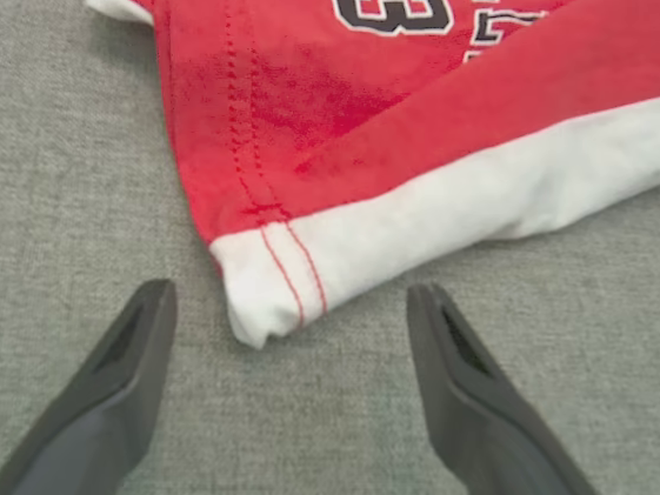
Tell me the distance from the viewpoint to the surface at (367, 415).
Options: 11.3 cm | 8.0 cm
11.3 cm
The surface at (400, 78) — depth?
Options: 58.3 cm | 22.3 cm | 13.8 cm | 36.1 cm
13.8 cm
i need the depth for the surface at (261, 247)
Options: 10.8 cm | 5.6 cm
10.8 cm
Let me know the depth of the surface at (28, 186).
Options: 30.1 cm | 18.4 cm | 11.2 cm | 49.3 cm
11.2 cm
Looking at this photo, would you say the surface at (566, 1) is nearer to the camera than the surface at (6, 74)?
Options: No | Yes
No
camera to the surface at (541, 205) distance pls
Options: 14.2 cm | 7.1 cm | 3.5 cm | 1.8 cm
14.2 cm
